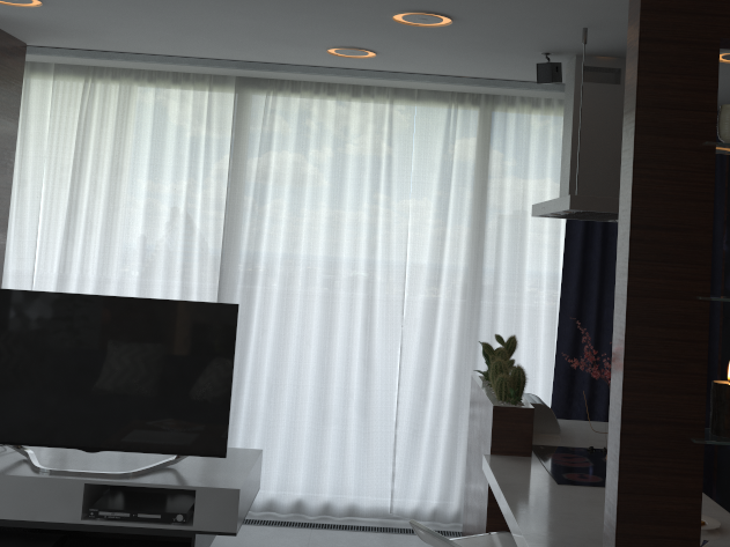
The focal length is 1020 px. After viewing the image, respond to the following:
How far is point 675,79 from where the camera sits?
2121 millimetres

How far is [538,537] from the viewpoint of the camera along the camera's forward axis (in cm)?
319

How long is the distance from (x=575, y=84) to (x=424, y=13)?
39.0 inches

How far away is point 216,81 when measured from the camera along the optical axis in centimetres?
617

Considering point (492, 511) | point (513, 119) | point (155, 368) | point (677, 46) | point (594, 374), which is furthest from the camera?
point (513, 119)

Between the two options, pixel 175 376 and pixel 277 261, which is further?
pixel 277 261

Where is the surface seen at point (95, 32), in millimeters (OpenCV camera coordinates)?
(-1329, -1184, 5002)

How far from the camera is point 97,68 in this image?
20.3 ft

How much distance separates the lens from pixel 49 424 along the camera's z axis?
487 centimetres

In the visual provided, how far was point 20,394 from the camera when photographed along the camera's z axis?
487 cm

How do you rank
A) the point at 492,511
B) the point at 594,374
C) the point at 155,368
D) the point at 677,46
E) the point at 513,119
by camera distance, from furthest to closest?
1. the point at 513,119
2. the point at 155,368
3. the point at 492,511
4. the point at 594,374
5. the point at 677,46

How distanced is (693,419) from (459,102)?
4.23 metres

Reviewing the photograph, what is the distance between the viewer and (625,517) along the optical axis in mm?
2149

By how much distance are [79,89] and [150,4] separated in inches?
83.3

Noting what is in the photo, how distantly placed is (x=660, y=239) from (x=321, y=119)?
4.17 metres

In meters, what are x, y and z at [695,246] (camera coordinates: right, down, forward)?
(0.70, -0.05, 2.13)

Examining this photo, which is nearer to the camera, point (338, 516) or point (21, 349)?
point (21, 349)

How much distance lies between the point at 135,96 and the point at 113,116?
0.59 feet

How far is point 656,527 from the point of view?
2147 millimetres

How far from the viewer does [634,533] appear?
7.05 feet

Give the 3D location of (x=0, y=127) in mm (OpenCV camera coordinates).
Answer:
(-1846, -742, 5228)

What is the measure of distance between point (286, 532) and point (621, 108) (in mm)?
2974
